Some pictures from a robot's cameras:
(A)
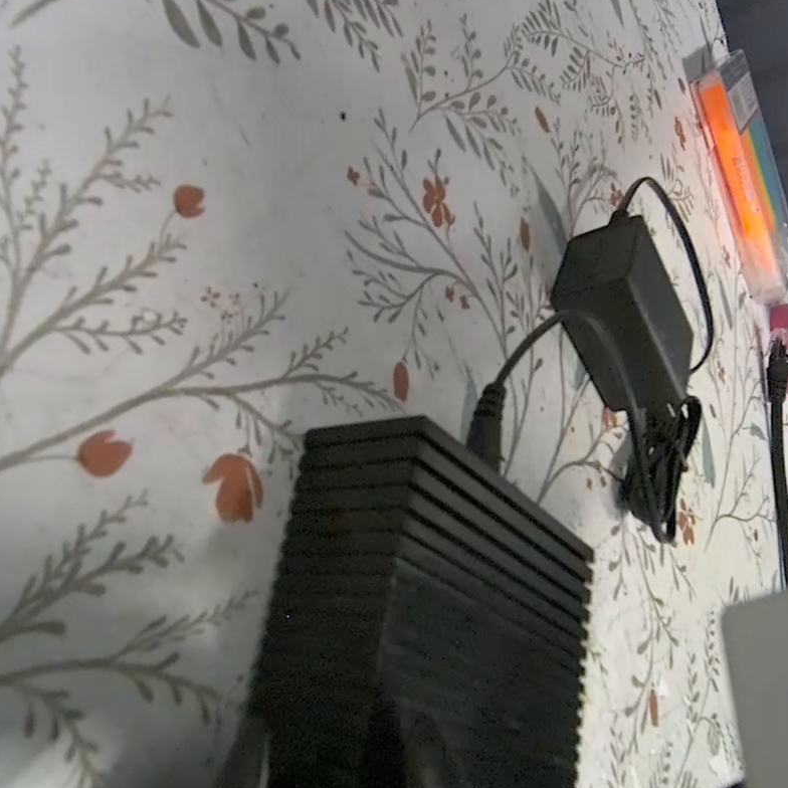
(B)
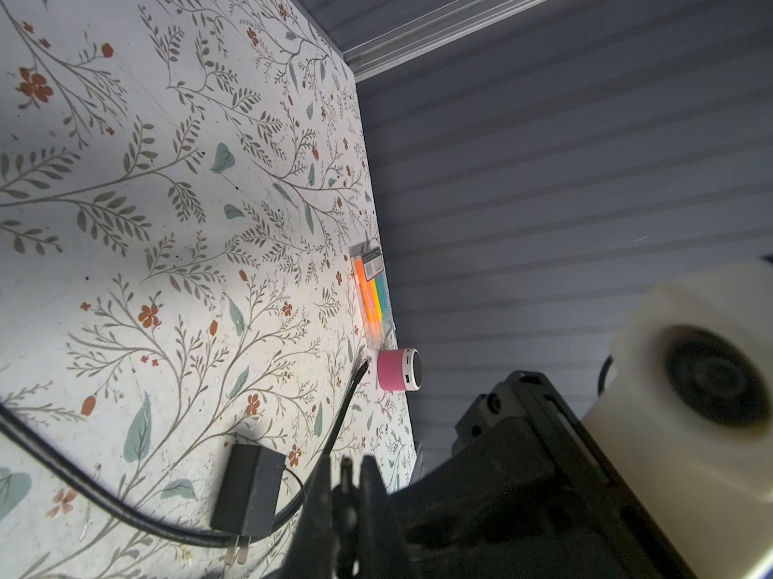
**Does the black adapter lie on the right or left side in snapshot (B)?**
left

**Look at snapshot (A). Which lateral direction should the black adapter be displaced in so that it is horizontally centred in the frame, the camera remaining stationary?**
left

